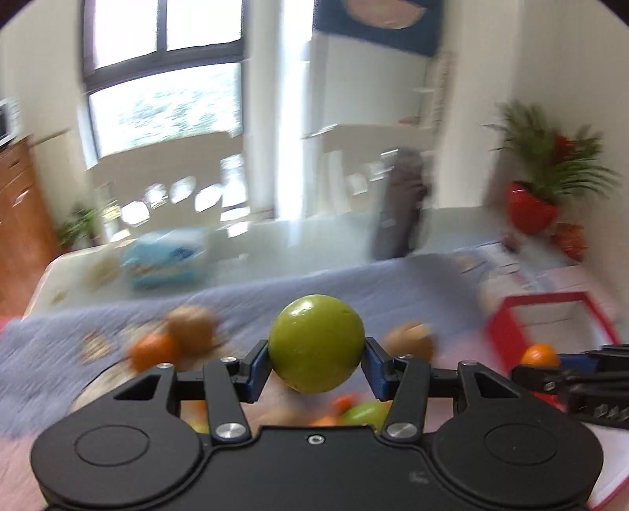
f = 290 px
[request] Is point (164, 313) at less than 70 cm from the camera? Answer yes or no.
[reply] Yes.
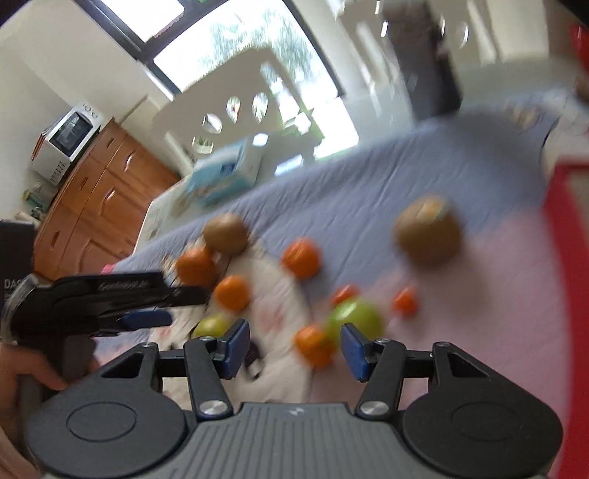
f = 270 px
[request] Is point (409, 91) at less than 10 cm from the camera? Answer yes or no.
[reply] No.
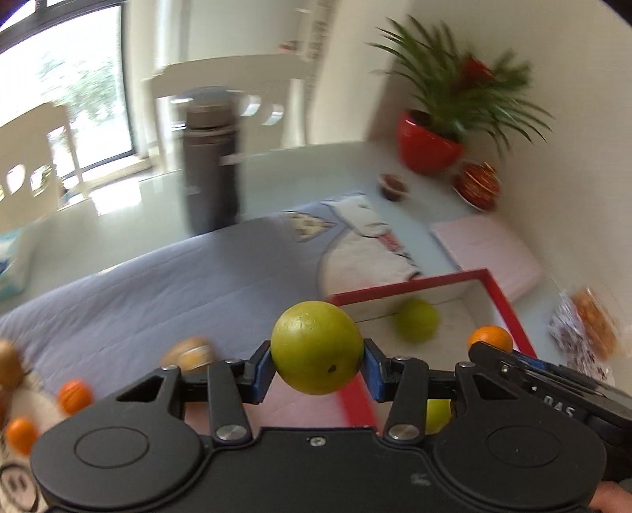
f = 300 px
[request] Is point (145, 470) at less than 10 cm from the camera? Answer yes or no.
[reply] Yes.
